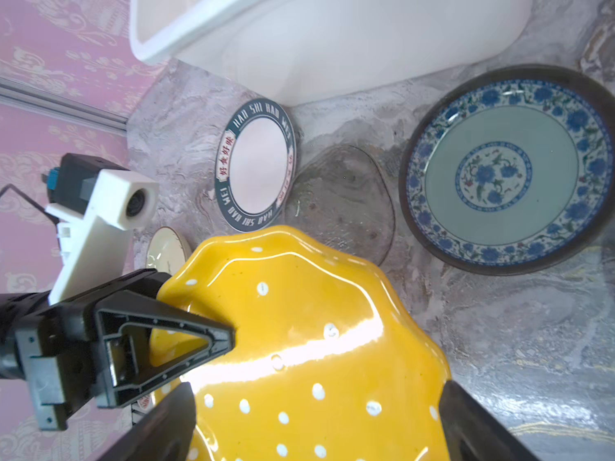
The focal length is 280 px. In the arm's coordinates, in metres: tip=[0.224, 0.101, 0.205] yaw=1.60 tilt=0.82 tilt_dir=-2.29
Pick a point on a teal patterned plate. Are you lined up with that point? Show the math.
Teal patterned plate: at (516, 170)
Spot straight below the gripper: (388, 352)
Error right in the image ≈ 0.052 m
Error up in the image ≈ 0.113 m
Image right, in the arm's axes = (cos(yaw), sin(yaw)) = (cos(1.60), sin(1.60)) = (-0.029, 1.000)
Image up, in the arm's axes = (-sin(yaw), cos(yaw)) = (-1.000, -0.029)
Move = error right × image right + error up × image up = 0.052 × (-0.029, 1.000) + 0.113 × (-1.000, -0.029) = (-0.115, 0.049) m
Target = tip + move = (0.224, 0.101) + (-0.115, 0.049) = (0.109, 0.150) m
Distance to move = √((-0.115)² + 0.049²) = 0.125 m
Lined up (within 0.02 m)? 0.125 ≥ 0.02, so no
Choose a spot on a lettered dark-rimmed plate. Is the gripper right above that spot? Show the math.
Lettered dark-rimmed plate: at (256, 164)
Spot straight below the gripper: (388, 352)
Error right in the image ≈ -0.264 m
Error up in the image ≈ 0.179 m
Image right, in the arm's axes = (cos(yaw), sin(yaw)) = (cos(1.60), sin(1.60)) = (-0.029, 1.000)
Image up, in the arm's axes = (-sin(yaw), cos(yaw)) = (-1.000, -0.029)
Move = error right × image right + error up × image up = -0.264 × (-0.029, 1.000) + 0.179 × (-1.000, -0.029) = (-0.171, -0.269) m
Target = tip + move = (0.224, 0.101) + (-0.171, -0.269) = (0.053, -0.168) m
Distance to move = √((-0.171)² + (-0.269)²) = 0.319 m
Lined up (within 0.02 m)? 0.319 ≥ 0.02, so no
